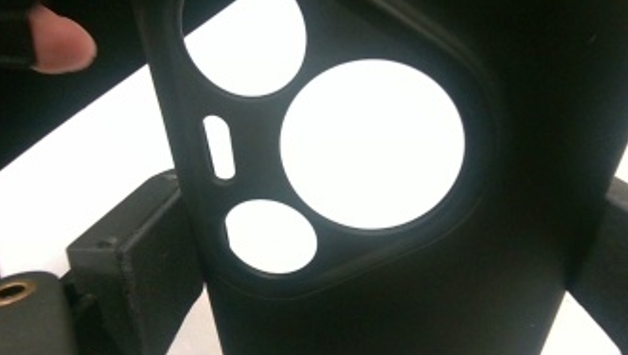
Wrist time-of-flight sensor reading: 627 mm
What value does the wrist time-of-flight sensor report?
The wrist time-of-flight sensor reports 627 mm.

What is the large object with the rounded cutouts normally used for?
It is normally used to protect a mobile telephone from scratches and impacts.

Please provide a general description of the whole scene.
A black phone case with several rounded camera cutouts fills much of the view, positioned between dark gripper parts at the left and right edges. A bright white surface shows behind it and through the openings. A fingertip is visible near the upper left corner.

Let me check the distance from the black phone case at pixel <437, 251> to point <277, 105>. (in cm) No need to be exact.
4 cm

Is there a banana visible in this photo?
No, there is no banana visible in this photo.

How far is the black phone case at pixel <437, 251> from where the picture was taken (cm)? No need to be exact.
8 cm

